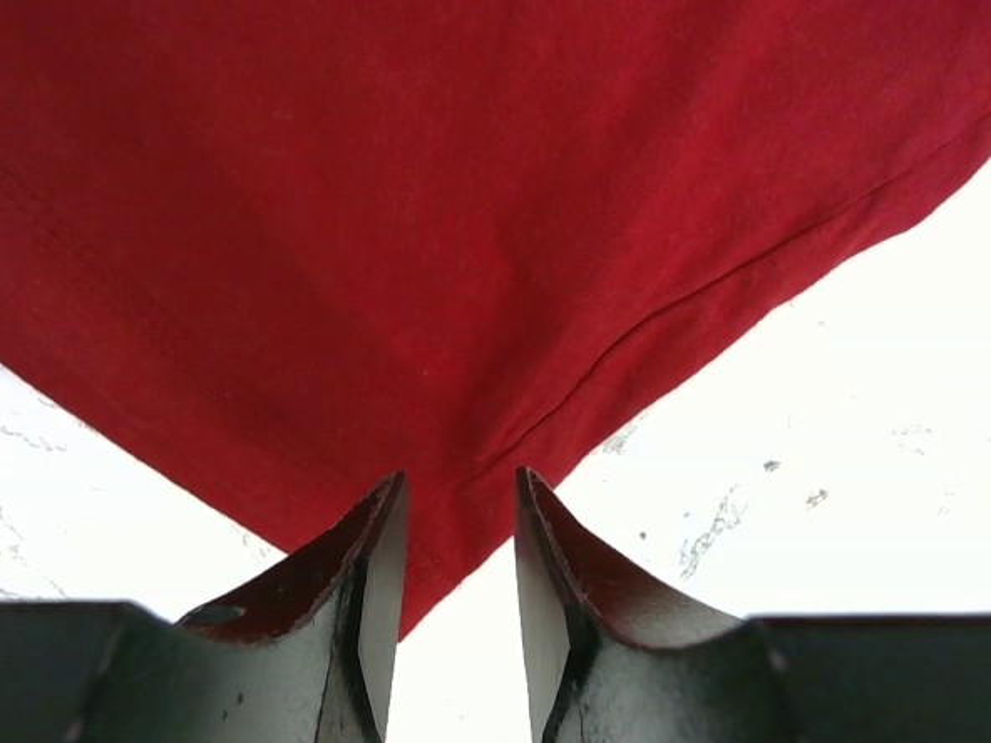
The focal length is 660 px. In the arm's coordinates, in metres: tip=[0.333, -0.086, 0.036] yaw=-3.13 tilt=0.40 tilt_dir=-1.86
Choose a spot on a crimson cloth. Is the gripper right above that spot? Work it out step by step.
Crimson cloth: at (315, 250)
Where the gripper would land: (445, 429)
Error right in the picture ≈ -0.028 m
Error up in the picture ≈ 0.048 m
Picture right, in the arm's axes = (cos(yaw), sin(yaw)) = (cos(-3.13), sin(-3.13)) = (-1.000, -0.012)
Picture up, in the arm's axes = (-sin(yaw), cos(yaw)) = (0.012, -1.000)
Move = error right × picture right + error up × picture up = -0.028 × (-1.000, -0.012) + 0.048 × (0.012, -1.000) = (0.029, -0.048) m
Goal = tip + move = (0.333, -0.086) + (0.029, -0.048) = (0.362, -0.134) m
Length of the move = √(0.029² + (-0.048)²) = 0.056 m
Lined up (within 0.02 m)? 0.056 ≥ 0.02, so no
